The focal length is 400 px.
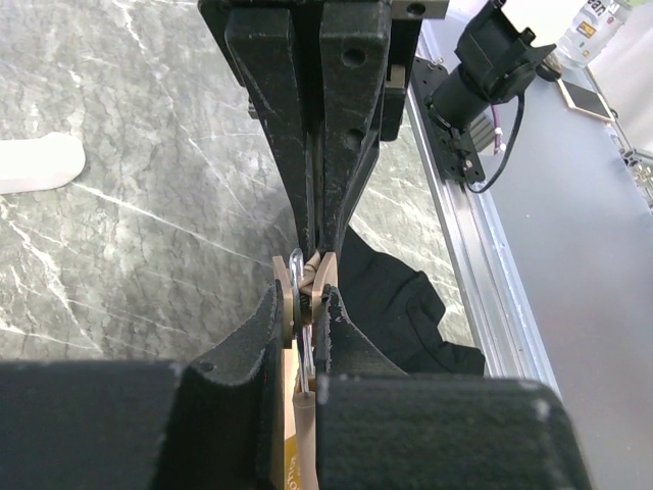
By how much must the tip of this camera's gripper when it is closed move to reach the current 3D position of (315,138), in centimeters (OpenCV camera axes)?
(0.2, -6.2, 1.2)

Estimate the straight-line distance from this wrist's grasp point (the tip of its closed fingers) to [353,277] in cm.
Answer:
20.7

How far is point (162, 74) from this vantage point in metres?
0.364

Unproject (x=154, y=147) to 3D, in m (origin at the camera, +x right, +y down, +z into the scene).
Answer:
(-0.141, -0.083, 0.328)

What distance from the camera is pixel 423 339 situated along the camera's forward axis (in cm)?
35.2

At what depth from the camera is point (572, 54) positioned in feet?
2.598

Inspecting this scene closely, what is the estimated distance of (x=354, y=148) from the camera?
154mm

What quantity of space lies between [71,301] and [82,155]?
10.0cm

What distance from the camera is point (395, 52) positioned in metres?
0.157

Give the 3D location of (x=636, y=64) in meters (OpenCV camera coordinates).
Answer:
(0.799, -0.470, 1.017)

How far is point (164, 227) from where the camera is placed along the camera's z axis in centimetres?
30.3

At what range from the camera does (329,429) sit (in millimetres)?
31

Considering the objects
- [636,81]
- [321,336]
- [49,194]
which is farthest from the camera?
[636,81]

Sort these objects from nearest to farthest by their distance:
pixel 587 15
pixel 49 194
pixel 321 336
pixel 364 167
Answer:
pixel 321 336, pixel 364 167, pixel 49 194, pixel 587 15

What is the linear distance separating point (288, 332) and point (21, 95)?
12.87 inches

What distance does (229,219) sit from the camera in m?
0.330

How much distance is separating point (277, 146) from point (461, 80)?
389mm

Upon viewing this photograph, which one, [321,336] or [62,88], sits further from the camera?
[62,88]

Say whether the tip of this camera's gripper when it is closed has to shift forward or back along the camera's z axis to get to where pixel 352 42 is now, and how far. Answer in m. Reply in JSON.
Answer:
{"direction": "back", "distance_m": 0.032}

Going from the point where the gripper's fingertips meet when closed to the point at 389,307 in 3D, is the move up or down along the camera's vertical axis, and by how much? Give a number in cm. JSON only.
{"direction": "down", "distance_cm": 3.5}

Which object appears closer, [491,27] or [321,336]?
[321,336]

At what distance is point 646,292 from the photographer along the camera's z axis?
0.569 metres

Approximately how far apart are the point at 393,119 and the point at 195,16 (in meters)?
0.335

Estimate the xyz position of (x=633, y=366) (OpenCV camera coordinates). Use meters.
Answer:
(0.375, 0.145, 0.480)

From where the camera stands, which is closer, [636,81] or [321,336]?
[321,336]

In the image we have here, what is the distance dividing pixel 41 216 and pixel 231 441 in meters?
0.289

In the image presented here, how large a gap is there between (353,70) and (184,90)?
291 millimetres
